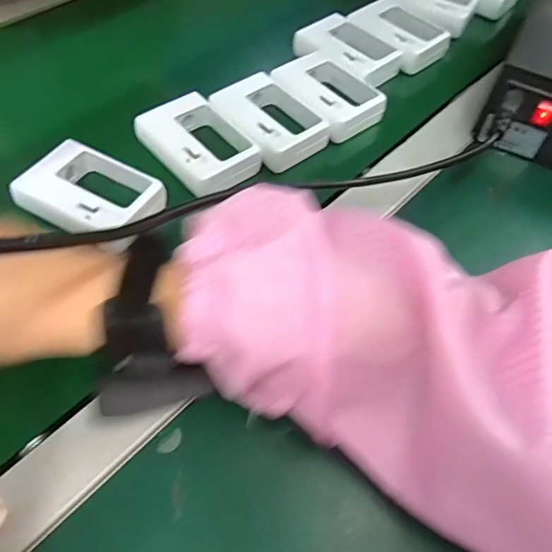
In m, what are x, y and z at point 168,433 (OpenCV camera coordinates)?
(-0.064, 0.093, 0.290)

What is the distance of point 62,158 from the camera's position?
380mm

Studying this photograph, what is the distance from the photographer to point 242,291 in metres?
0.234

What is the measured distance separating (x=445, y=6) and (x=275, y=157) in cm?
30.4

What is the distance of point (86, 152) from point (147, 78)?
0.429 metres

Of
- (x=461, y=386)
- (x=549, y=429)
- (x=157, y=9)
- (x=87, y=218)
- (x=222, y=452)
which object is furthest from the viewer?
(x=157, y=9)

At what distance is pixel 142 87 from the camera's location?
75.5 centimetres

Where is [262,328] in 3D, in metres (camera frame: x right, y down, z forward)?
(-0.006, 0.026, 0.238)

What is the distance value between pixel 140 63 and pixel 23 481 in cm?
64.4

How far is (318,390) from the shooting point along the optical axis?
255 millimetres

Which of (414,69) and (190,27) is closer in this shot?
(414,69)

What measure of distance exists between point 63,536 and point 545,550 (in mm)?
232

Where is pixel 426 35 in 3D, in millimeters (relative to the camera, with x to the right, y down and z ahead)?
(161, -256, 515)

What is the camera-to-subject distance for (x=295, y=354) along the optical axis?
0.243 metres

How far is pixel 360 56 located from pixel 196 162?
0.212m

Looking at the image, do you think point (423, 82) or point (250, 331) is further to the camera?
point (423, 82)

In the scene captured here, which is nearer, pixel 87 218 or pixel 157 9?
pixel 87 218

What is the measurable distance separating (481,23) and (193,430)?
22.03 inches

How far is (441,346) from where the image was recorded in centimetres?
22.8

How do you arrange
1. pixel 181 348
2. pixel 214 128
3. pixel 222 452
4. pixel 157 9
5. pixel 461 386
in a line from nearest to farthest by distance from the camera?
pixel 461 386 < pixel 181 348 < pixel 222 452 < pixel 214 128 < pixel 157 9

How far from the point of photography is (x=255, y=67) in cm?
84.0

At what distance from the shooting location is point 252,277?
0.769ft

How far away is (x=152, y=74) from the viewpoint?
29.89 inches
